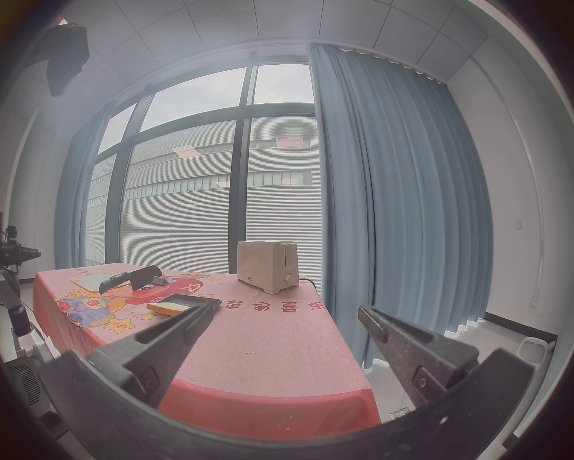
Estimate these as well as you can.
Q: Pixel (275, 141) is how far from the camera? [cm]
A: 110.8 centimetres.
Q: Given pixel (223, 175) and pixel (342, 113), return the one farther from the camera.
A: Pixel (223, 175).
Q: Using depth, how far is pixel (408, 124) from pixel (422, 294)? [cm]
A: 123.7 centimetres.
Q: If I drew a straight line from pixel (223, 175) to pixel (342, 113), how long would it be? [cm]
A: 95.0 centimetres.
